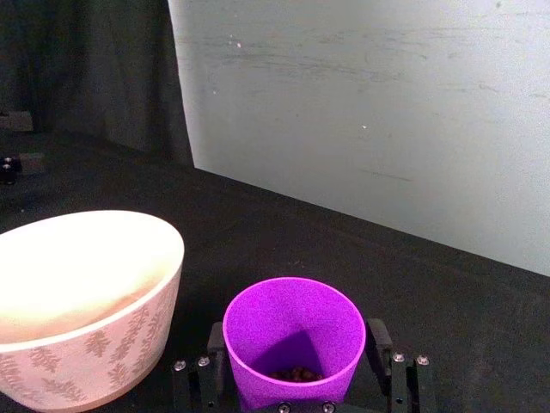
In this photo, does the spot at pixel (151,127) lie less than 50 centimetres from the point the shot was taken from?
No.

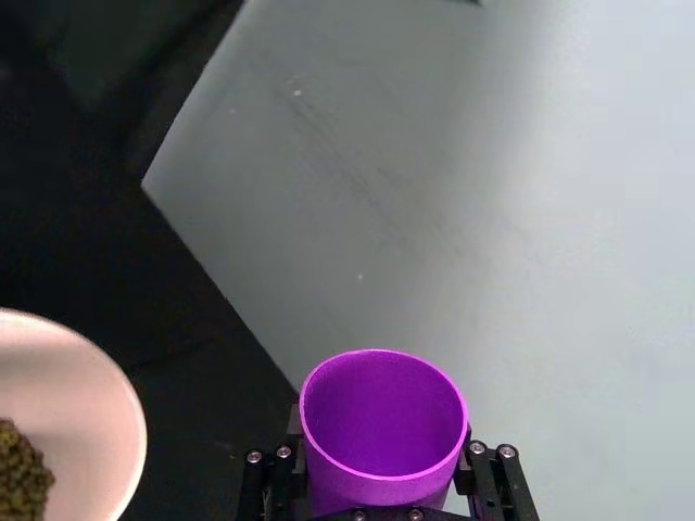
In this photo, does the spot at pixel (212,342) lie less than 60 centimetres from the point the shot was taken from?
Yes.

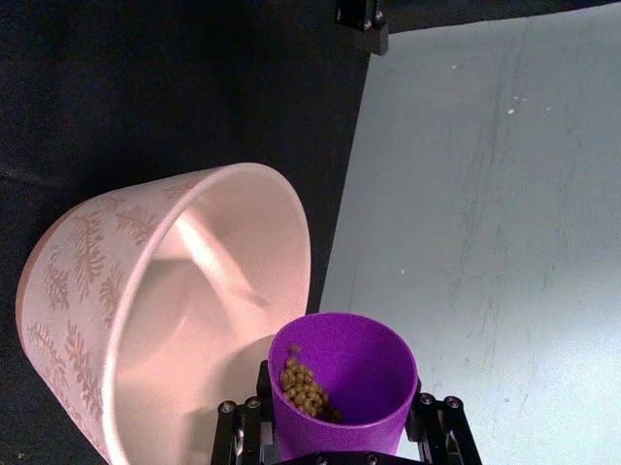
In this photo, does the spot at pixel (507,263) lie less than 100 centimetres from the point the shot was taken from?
Yes.

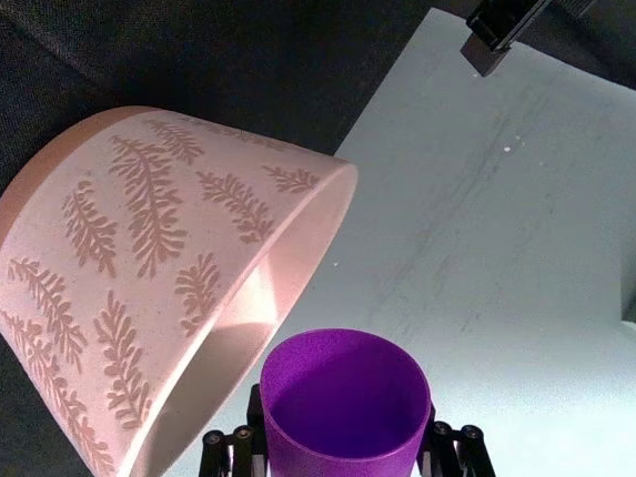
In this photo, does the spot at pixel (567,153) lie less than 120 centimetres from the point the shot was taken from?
Yes.

